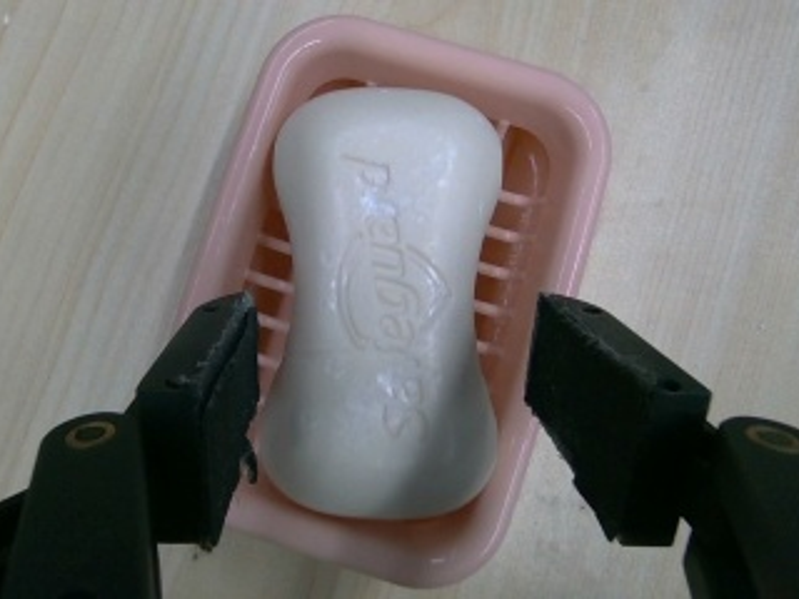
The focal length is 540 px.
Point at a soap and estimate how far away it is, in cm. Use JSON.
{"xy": [378, 430], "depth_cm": 10.3}
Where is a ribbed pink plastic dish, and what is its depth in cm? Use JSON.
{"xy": [340, 53], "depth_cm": 12.8}
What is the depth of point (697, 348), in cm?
15.0
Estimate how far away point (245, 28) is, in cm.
15.9
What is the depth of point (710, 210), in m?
0.15
